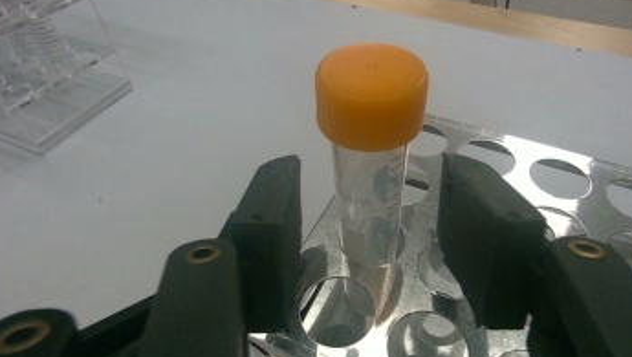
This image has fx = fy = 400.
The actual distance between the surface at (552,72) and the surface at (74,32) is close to 40.4 centimeters.
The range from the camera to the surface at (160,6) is 40.8 centimeters.
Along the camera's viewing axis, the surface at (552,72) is 29.3 centimeters out.
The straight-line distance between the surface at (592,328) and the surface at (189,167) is 22.5 centimeters.
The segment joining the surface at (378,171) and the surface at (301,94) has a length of 22.0 centimeters.
